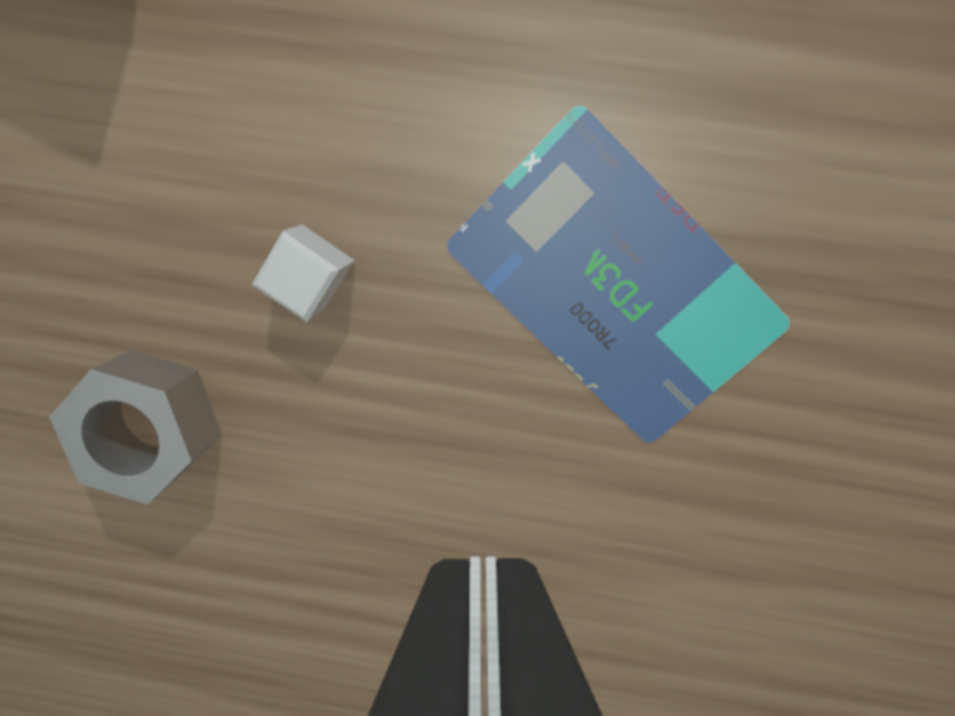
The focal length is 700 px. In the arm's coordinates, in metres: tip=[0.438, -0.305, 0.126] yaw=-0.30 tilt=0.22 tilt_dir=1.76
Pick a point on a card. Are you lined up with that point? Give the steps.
Card: pixel (617, 278)
Going straight down, the gripper lands at: (517, 362)
Error right in the image ≈ 0.028 m
Error up in the image ≈ 0.025 m
Image right, in the arm's axes = (cos(yaw), sin(yaw)) = (cos(-0.30), sin(-0.30)) = (0.955, -0.296)
Image up, in the arm's axes = (-sin(yaw), cos(yaw)) = (0.296, 0.955)
Move = error right × image right + error up × image up = 0.028 × (0.955, -0.296) + 0.025 × (0.296, 0.955) = (0.034, 0.016) m
New position = tip + move = (0.438, -0.305) + (0.034, 0.016) = (0.472, -0.289) m
Length of the move = √(0.034² + 0.016²) = 0.038 m
Lined up (within 0.02 m)? 0.038 ≥ 0.02, so no
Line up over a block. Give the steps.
Block: pixel (302, 272)
Going straight down, the gripper lands at: (517, 362)
Error right in the image ≈ -0.057 m
Error up in the image ≈ 0.029 m
Image right, in the arm's axes = (cos(yaw), sin(yaw)) = (cos(-0.30), sin(-0.30)) = (0.955, -0.296)
Image up, in the arm's axes = (-sin(yaw), cos(yaw)) = (0.296, 0.955)
Move = error right × image right + error up × image up = -0.057 × (0.955, -0.296) + 0.029 × (0.296, 0.955) = (-0.046, 0.045) m
New position = tip + move = (0.438, -0.305) + (-0.046, 0.045) = (0.392, -0.260) m
Length of the move = √((-0.046)² + 0.045²) = 0.064 m
Lined up to begin with (within 0.02 m)? 0.064 ≥ 0.02, so no
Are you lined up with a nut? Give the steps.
Nut: pixel (109, 436)
Going straight down, the gripper lands at: (517, 362)
Error right in the image ≈ -0.128 m
Error up in the image ≈ -0.025 m
Image right, in the arm's axes = (cos(yaw), sin(yaw)) = (cos(-0.30), sin(-0.30)) = (0.955, -0.296)
Image up, in the arm's axes = (-sin(yaw), cos(yaw)) = (0.296, 0.955)
Move = error right × image right + error up × image up = -0.128 × (0.955, -0.296) + (-0.025) × (0.296, 0.955) = (-0.130, 0.014) m
New position = tip + move = (0.438, -0.305) + (-0.130, 0.014) = (0.308, -0.291) m
Length of the move = √((-0.130)² + 0.014²) = 0.131 m
Lined up (within 0.02 m)? 0.131 ≥ 0.02, so no
